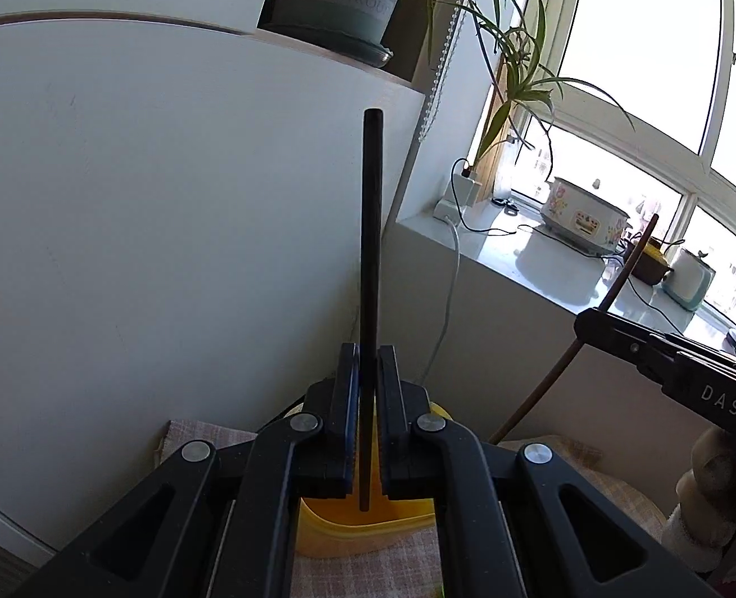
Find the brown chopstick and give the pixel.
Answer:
(627,272)

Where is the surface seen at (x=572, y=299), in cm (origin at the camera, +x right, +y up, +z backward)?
(31.4, -0.7, -46.9)

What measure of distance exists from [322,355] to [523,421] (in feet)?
1.168

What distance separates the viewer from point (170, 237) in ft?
0.705

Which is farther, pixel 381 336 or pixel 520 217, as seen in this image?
pixel 520 217

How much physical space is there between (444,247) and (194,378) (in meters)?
0.370

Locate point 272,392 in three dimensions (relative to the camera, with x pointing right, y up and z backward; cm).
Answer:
(-13.7, -13.8, -48.0)

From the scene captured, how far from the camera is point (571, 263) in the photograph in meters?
0.648

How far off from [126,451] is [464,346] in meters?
0.478

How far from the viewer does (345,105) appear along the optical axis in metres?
0.297

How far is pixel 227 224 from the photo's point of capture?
257 millimetres

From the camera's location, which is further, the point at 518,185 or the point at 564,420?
the point at 518,185

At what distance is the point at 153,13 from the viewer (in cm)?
11.0

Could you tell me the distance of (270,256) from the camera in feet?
1.078

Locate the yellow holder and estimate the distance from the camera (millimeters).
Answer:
(363, 527), 180 millimeters

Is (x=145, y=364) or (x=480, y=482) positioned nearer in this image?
(x=480, y=482)

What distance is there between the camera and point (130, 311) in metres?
0.212

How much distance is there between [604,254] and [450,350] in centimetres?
59.6

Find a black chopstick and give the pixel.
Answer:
(370,249)

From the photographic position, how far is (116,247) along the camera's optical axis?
178mm
